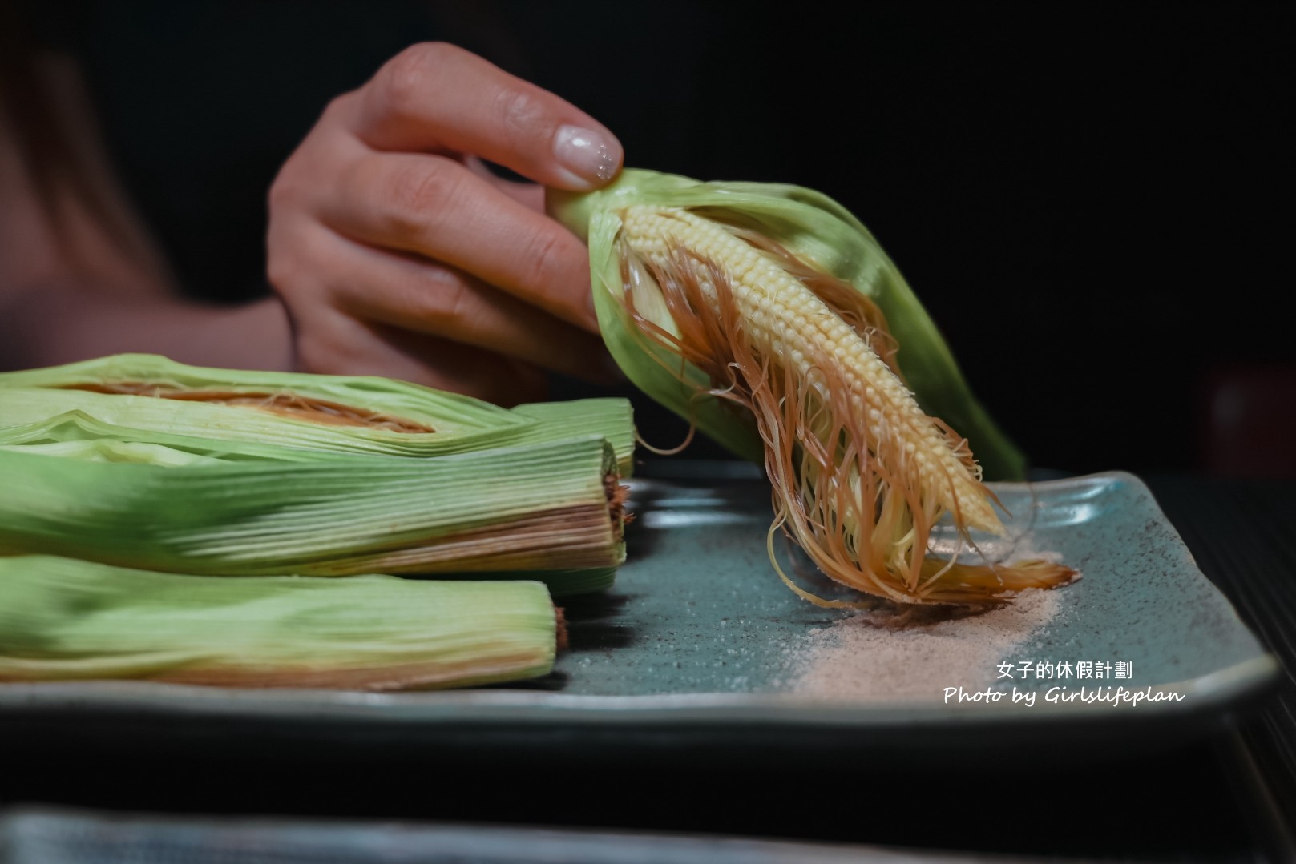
Of the surface at (x=165, y=712) and the green corn husk at (x=806, y=243), the one sitting further away is the green corn husk at (x=806, y=243).
In this image, the surface at (x=460, y=114) is behind the surface at (x=220, y=550) by roughly 0.05m.
The segment joining the green corn husk at (x=806, y=243) and the surface at (x=165, y=712) has a length of 0.16m.
The depth at the corn cob at (x=804, y=373) is 0.27m.
